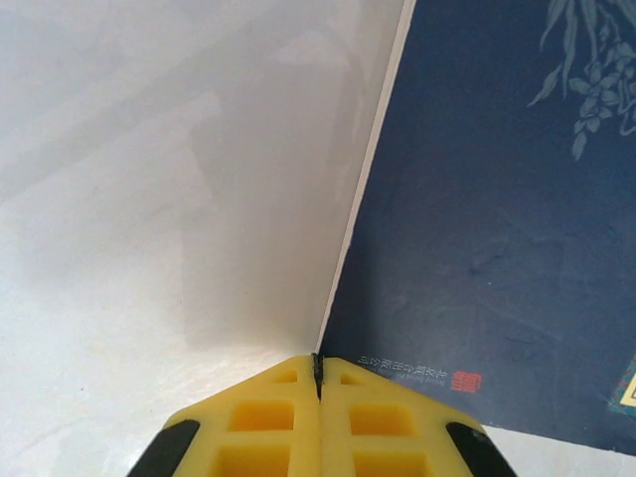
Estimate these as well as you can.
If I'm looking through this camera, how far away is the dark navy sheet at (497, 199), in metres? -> Looks like 0.088 m.
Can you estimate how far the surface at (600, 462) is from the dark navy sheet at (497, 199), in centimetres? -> Around 9.9 cm.
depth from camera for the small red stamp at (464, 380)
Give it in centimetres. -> Roughly 10.2 cm.
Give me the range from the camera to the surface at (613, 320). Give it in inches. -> It's roughly 3.9 in from the lens.
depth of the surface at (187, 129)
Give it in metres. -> 0.083 m, roughly.
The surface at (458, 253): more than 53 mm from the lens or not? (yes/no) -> Yes
